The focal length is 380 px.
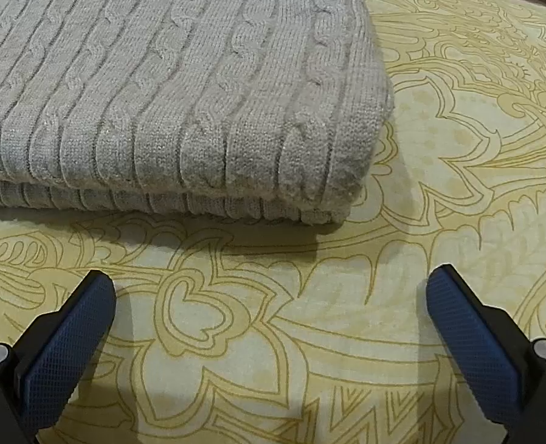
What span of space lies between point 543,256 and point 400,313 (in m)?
0.064

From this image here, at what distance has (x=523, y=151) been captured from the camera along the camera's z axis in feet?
0.459

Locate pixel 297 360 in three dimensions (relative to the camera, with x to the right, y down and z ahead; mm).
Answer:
(7, 40, 102)

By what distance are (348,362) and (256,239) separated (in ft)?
0.161

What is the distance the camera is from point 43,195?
0.371ft

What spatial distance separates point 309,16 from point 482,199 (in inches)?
3.71

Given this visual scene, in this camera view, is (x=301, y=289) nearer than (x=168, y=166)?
No

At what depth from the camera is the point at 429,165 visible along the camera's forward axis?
0.449 ft

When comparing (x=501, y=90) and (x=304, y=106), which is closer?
(x=304, y=106)

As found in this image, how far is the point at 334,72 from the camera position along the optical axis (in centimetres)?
9.3

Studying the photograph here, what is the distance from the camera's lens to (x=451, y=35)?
186 millimetres

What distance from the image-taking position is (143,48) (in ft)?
0.348

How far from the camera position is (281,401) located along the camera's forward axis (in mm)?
96

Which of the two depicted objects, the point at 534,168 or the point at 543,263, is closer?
the point at 543,263

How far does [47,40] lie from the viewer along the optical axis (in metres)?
0.111

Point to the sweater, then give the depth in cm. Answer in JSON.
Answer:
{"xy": [163, 75], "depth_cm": 9.9}

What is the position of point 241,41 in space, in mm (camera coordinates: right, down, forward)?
(-10, -55, 104)

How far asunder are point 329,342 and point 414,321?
0.089 ft
